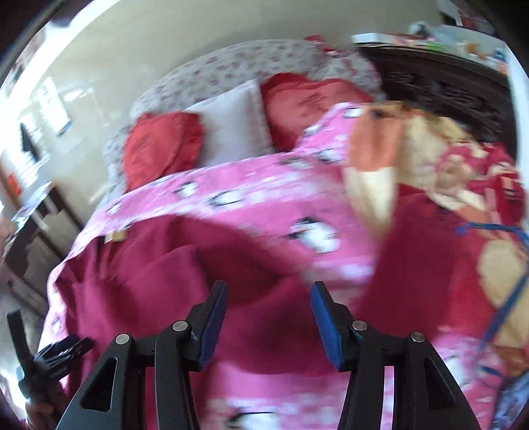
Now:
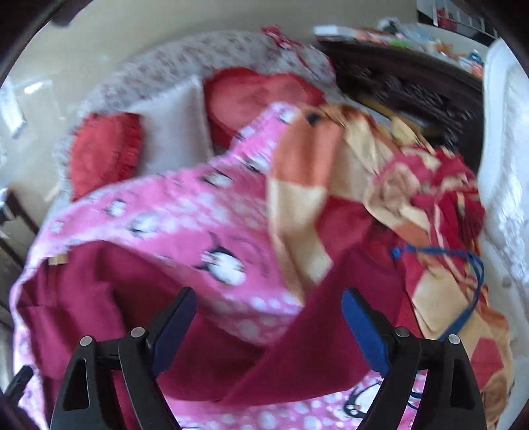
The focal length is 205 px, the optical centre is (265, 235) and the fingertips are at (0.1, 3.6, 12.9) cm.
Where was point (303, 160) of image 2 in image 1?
[374, 148]
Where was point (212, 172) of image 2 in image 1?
[290, 158]
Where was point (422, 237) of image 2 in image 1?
[479, 217]
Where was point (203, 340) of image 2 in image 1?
[291, 308]
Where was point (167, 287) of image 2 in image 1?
[253, 255]
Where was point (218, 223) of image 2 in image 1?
[307, 197]
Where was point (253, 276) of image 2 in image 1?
[346, 244]
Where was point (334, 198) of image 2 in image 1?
[402, 185]
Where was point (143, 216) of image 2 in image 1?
[221, 194]
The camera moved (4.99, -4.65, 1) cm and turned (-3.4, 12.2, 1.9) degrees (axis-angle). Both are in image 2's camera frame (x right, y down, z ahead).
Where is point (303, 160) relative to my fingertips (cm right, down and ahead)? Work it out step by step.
Match in image 1: (374, 148)
Lens distortion: too large to triangulate
Depth ≈ 26.5 cm
Right of the camera ≈ 5.2 cm
Down from the camera ≈ -10.3 cm
Offset = (right, down, depth) - fingertips = (5.2, -10.3, 26.5) - (0.1, 3.6, 12.9) = (5.1, -13.9, 13.6) cm
Between the fingers? no
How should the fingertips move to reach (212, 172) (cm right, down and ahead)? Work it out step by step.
Match in image 1: (290, 158)
Lens distortion: too large to triangulate
Depth ≈ 29.4 cm
Right of the camera ≈ -8.1 cm
Down from the camera ≈ -9.5 cm
Offset = (right, down, depth) - fingertips = (-8.1, -9.5, 29.4) - (0.1, 3.6, 12.9) = (-8.2, -13.1, 16.5) cm
Between the fingers? no
